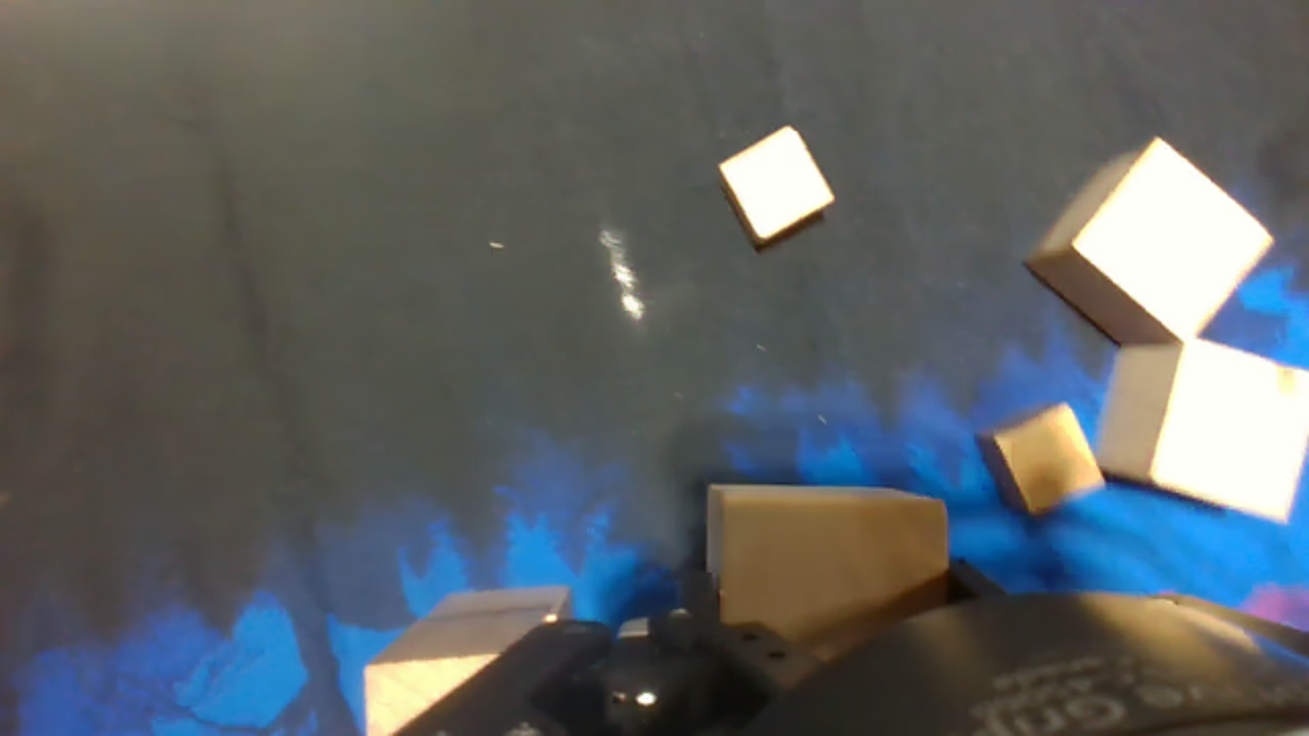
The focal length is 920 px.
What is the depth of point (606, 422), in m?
0.372
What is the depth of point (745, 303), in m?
0.370
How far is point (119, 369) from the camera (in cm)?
37.6
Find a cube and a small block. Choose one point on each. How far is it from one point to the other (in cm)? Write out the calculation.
Cube: pixel (774, 180), depth ~ 34.1 cm
Small block: pixel (1037, 452), depth ~ 34.1 cm
Difference across the image ~ 13.9 cm
Depth difference = 34.1 - 34.1 = 0.0 cm
Total distance = sqrt(difference across the image**2 + depth difference**2) = sqrt(13.9**2 + 0.0**2) = 13.9 cm
